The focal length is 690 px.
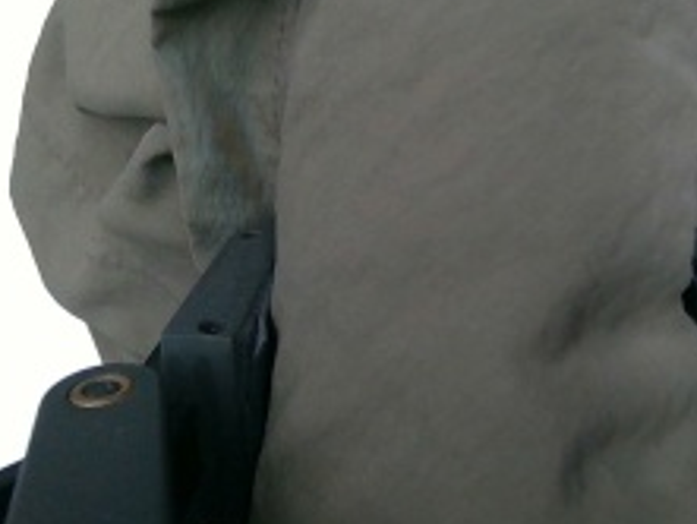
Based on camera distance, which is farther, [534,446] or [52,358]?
[52,358]

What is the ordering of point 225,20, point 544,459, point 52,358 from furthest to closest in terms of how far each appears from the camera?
point 52,358
point 225,20
point 544,459

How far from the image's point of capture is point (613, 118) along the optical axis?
71 mm

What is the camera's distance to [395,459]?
0.070 metres

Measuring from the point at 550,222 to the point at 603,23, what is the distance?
0.024 meters

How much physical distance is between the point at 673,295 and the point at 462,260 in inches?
0.97

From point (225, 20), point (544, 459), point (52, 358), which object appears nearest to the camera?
point (544, 459)

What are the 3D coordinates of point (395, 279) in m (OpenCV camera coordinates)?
(0.005, 0.002, 0.074)

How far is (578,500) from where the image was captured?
65 millimetres

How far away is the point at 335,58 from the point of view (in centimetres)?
8.2

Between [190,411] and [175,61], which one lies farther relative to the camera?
[175,61]

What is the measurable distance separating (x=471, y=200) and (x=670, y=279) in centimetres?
2.4

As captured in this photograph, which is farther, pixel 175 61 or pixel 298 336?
pixel 175 61

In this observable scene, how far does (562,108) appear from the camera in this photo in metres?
0.072

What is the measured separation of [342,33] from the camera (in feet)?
0.269

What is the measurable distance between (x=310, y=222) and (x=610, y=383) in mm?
38

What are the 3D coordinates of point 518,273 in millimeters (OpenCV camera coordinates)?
(18, 1, 70)

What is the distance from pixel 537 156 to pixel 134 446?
0.163ft

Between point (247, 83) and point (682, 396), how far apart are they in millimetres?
72

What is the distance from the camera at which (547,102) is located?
7.2cm

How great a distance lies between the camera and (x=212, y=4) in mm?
99

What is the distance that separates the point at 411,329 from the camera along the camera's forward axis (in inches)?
2.84

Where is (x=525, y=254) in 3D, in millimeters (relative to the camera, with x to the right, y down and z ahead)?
(18, -1, 70)
